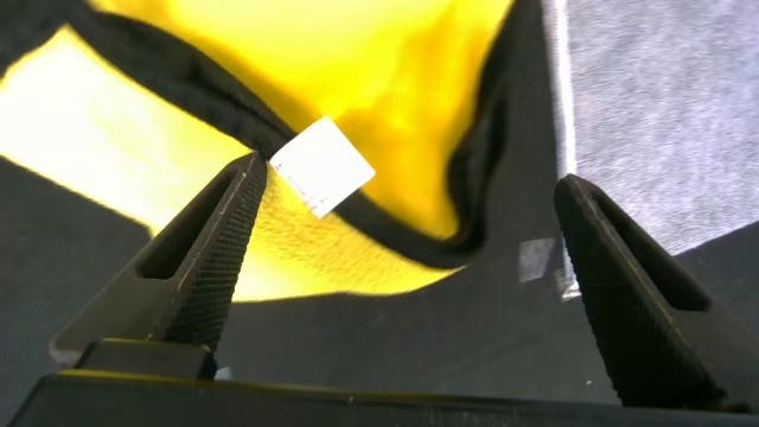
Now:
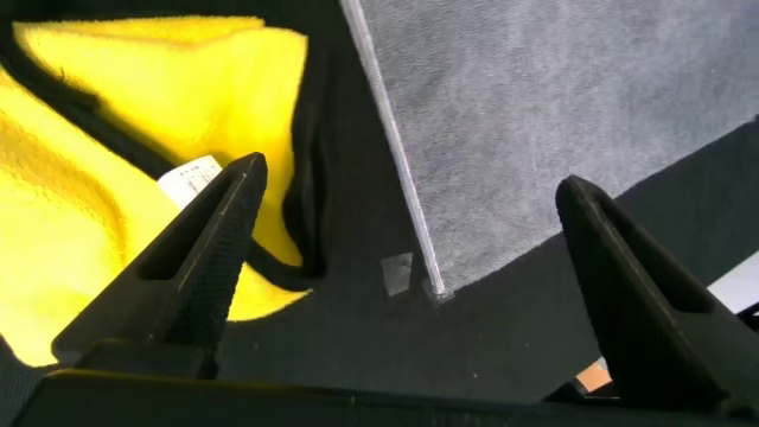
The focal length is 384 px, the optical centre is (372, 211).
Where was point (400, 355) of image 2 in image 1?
[517, 346]
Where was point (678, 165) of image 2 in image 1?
out of view
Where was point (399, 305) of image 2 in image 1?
[527, 293]
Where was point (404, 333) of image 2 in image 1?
[527, 325]
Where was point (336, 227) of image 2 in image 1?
[482, 200]
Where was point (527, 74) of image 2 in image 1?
[729, 46]
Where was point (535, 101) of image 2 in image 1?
[730, 80]
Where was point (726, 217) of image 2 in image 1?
out of view
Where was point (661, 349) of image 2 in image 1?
on the gripper
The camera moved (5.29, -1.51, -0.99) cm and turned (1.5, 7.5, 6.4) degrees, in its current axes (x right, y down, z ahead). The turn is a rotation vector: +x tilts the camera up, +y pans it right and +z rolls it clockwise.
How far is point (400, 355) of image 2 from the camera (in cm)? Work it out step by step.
In image 1: (517, 346)
Lens distortion: small
Corrected for the turn = (517, 346) rotated by (-1.5, -7.5, -6.4) degrees = (477, 338)
Disparity in x = 477 - 400 = 77 px
Pixels from centre = 477 - 372 = 105 px
Depth = (focal length · move right - pixels from centre · move ahead) / disparity = (384 · 5.29 - 105 · (-0.99)) / 77 = (2031.36 - (-103.95)) / 77 = 2135.31 / 77 = 27.7 cm
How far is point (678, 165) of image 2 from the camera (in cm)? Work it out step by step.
In image 1: out of view, so can't triangulate
Depth ≈ 31.2 cm
